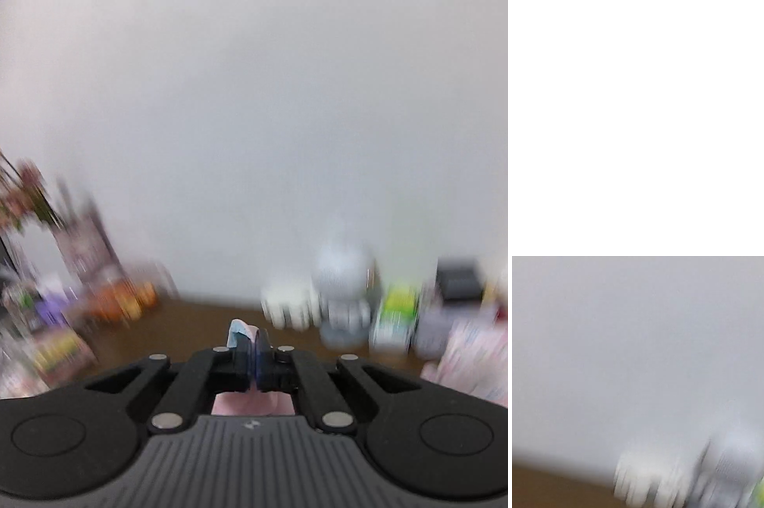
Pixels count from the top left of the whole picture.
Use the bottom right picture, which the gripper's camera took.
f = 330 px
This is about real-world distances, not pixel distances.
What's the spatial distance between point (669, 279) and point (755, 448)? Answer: 24.1 cm.
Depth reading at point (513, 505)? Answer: 36.5 cm.
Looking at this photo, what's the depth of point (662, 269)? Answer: 41.5 cm.
